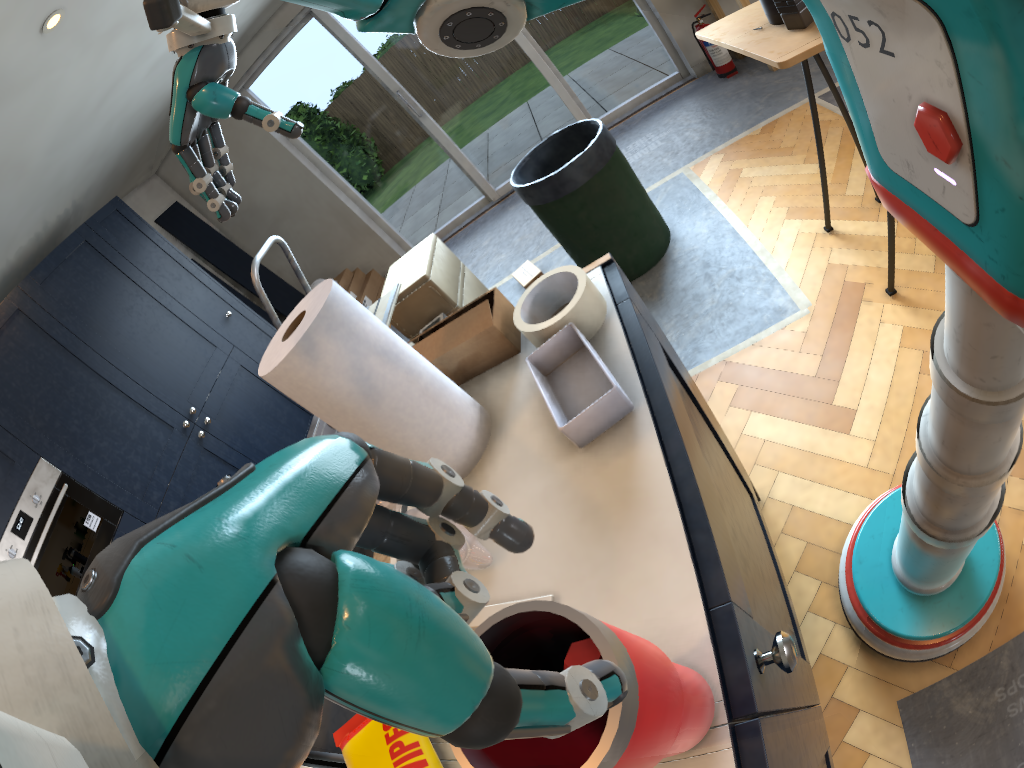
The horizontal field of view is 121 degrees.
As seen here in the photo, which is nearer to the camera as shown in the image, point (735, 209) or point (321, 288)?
point (321, 288)

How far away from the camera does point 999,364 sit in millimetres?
236

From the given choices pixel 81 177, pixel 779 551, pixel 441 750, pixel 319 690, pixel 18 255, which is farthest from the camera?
pixel 81 177

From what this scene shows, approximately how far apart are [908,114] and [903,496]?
1.934 ft

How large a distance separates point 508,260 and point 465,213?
3.691ft

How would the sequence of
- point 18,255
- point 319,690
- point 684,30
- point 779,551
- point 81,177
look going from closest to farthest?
point 319,690
point 779,551
point 18,255
point 81,177
point 684,30

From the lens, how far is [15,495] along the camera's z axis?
112.9 centimetres

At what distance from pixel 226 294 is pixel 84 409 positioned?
1.226 meters

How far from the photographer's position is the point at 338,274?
3899 millimetres

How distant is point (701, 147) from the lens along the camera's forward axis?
2275 mm

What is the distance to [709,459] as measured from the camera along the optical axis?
59.1 centimetres

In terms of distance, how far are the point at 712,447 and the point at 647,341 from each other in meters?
0.265

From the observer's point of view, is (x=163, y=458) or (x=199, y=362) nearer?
(x=163, y=458)

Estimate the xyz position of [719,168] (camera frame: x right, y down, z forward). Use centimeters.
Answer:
(101.7, -105.6, 207.5)

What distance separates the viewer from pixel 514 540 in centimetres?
11.9

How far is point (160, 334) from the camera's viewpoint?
2.075m

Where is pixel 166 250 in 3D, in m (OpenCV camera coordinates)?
(-2.026, -0.783, 2.277)

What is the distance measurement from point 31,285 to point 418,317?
6.506 feet

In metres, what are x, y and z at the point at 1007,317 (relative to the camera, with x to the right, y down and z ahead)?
(0.273, -0.037, 0.166)

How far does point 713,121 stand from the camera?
7.735ft

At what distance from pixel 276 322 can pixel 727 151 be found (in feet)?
7.240

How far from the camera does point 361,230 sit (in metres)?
3.630

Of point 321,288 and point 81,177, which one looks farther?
point 81,177
